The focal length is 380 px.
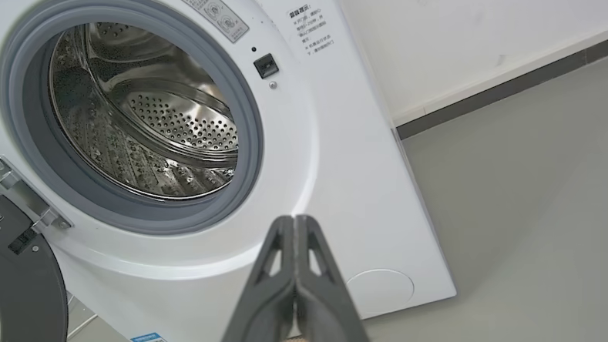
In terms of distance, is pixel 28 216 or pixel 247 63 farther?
pixel 28 216

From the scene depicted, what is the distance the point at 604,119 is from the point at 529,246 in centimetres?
36.7

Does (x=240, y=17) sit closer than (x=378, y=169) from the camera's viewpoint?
Yes

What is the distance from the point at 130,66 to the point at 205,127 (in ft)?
0.66

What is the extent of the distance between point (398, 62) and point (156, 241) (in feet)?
2.45

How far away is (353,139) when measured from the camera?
460mm

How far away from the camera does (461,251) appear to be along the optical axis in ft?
2.36

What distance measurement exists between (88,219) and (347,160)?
0.41 meters

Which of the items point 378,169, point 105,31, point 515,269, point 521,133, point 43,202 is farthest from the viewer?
point 521,133

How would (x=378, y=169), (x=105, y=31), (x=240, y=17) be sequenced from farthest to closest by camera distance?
(x=105, y=31) → (x=378, y=169) → (x=240, y=17)

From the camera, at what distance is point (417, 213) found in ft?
1.70

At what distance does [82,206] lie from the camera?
0.56m

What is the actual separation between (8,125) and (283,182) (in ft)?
1.24

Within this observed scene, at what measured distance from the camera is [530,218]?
0.70 m

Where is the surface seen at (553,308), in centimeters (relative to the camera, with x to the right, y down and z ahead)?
(36.8, 20.3, 55.6)

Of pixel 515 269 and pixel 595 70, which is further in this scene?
pixel 595 70

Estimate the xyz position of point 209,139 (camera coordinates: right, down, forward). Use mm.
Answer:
(-225, -73, 902)

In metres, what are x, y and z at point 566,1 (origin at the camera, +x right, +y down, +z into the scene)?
(0.602, -0.391, 0.924)

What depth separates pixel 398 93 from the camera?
1.06m

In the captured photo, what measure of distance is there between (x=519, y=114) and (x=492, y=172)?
216 millimetres

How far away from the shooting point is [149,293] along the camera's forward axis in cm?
63.1

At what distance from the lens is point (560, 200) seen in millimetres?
706

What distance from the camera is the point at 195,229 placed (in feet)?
1.88
